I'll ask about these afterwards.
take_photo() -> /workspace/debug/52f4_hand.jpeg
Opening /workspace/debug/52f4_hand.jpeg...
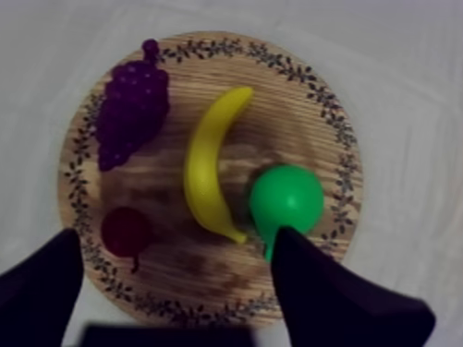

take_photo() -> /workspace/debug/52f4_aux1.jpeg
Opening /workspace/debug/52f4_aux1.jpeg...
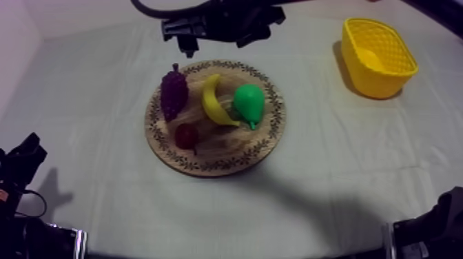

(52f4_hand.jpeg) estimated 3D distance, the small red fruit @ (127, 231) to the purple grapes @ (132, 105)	11.2 centimetres
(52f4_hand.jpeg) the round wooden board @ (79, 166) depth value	35.7 centimetres
